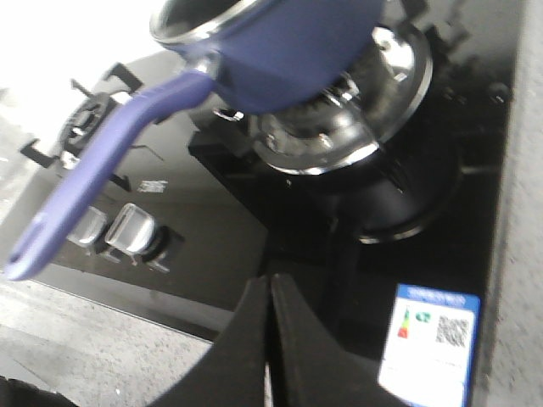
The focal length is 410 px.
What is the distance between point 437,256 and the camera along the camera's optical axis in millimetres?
258

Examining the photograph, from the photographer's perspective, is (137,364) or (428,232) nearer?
(428,232)

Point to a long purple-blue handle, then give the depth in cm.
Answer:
(94, 178), 21.9 cm

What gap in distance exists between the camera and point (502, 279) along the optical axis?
232mm

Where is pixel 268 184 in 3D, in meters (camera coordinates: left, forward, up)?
(0.006, 0.388, 0.009)

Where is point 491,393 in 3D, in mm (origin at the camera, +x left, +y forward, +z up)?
(-106, 205, -98)

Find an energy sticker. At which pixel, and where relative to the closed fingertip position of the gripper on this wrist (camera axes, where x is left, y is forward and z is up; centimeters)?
[428,335], offset (-8.6, 11.9, -4.8)

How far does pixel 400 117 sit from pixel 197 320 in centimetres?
22.8

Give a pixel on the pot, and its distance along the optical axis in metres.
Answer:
(288, 43), 0.251 metres

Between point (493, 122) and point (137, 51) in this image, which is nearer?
point (493, 122)

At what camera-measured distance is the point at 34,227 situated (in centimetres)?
20.2

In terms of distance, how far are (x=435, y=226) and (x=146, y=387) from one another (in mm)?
252

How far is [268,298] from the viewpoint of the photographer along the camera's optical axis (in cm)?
9.8

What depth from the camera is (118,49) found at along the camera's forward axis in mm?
825

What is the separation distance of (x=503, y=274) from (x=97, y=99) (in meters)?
0.534

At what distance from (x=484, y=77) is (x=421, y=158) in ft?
0.264

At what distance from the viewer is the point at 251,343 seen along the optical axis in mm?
80

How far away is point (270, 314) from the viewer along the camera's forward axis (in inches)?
3.65

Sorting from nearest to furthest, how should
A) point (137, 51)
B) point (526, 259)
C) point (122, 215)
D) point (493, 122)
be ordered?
point (526, 259)
point (493, 122)
point (122, 215)
point (137, 51)

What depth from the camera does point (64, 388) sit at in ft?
1.263
